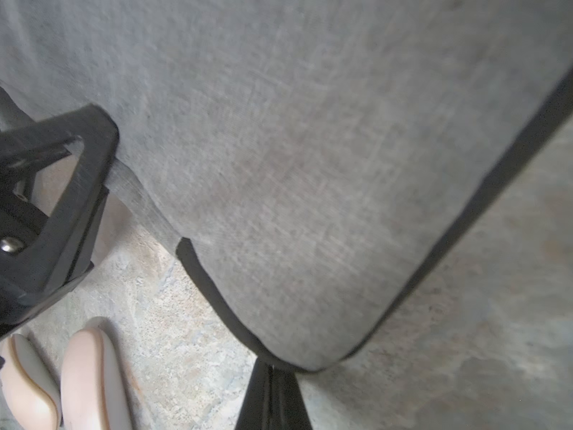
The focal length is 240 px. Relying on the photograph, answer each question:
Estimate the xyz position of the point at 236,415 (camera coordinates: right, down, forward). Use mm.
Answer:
(-25, 93, 117)

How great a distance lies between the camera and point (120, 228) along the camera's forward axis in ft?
0.50

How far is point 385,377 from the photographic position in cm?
8.5

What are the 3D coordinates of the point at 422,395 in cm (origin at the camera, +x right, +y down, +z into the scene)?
(4.5, 5.6, 8.1)

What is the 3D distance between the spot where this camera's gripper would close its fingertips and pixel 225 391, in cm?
4.8

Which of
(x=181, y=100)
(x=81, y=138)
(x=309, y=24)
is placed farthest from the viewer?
(x=81, y=138)

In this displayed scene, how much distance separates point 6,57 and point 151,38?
0.414 ft

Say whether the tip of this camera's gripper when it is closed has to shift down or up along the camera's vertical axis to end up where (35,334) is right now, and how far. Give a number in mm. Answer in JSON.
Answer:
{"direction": "down", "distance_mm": 65}

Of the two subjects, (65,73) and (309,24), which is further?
(65,73)

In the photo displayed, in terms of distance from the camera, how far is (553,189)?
0.06 meters

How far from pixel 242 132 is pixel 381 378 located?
0.300ft

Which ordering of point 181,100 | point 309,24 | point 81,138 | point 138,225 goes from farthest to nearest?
point 138,225 > point 81,138 > point 181,100 > point 309,24

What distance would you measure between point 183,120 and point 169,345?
0.395 ft

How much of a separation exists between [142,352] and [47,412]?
0.15 meters

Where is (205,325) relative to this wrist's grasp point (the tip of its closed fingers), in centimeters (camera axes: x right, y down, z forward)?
(-3.9, 0.1, 2.9)

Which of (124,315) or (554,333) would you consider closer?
(554,333)

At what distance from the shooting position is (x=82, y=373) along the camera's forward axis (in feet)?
0.50

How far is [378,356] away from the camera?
0.09 m

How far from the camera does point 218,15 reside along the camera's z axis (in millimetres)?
70

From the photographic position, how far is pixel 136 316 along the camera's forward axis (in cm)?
15.1

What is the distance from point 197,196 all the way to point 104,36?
7.8cm

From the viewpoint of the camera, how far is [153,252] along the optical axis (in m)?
0.14

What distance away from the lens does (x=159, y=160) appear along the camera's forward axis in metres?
0.10

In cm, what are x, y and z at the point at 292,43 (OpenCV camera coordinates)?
(0.1, -4.1, 6.3)

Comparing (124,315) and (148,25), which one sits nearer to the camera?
(148,25)

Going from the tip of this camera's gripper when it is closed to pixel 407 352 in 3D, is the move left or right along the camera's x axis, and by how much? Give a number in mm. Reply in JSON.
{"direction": "right", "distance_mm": 44}

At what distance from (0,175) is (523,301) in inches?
7.80
